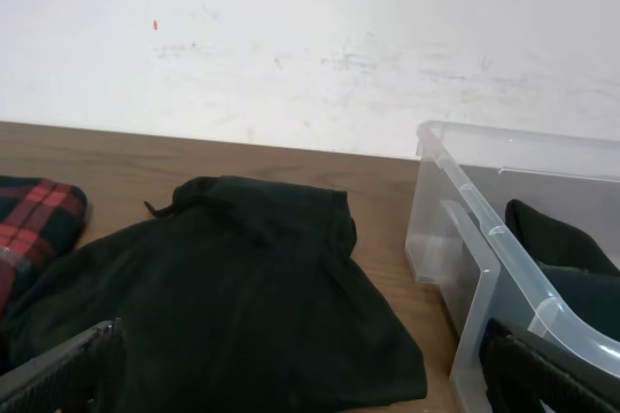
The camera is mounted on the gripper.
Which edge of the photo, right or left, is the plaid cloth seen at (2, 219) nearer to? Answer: left
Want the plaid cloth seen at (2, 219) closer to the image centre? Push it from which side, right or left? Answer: left
